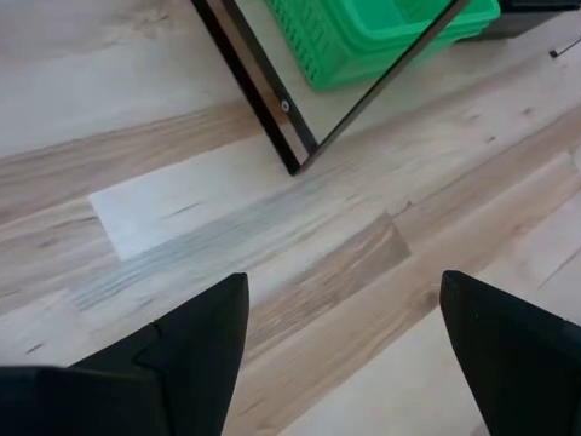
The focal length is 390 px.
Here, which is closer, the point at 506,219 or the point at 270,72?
the point at 270,72

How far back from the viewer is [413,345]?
0.282 m

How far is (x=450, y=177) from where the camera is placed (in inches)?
13.51

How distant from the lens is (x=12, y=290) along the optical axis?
20.6 cm

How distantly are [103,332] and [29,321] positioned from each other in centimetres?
3.5

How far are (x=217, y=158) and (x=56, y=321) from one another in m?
0.133

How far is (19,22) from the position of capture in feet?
0.804

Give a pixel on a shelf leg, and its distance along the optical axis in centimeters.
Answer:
(246, 80), 29.3 centimeters

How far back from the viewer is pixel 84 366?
6.0 cm

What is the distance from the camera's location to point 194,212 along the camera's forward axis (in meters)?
0.251

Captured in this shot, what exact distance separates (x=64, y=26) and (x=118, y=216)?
0.129 meters

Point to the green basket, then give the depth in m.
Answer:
(378, 35), 0.193 m

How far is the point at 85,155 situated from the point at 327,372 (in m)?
0.201

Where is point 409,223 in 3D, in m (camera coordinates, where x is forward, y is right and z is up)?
(0.312, 0.096, -0.004)

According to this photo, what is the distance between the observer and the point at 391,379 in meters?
0.267

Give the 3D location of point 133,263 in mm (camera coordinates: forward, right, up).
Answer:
(230, -90, -26)

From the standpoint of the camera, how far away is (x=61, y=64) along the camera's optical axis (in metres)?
0.247

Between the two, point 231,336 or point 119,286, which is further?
point 119,286
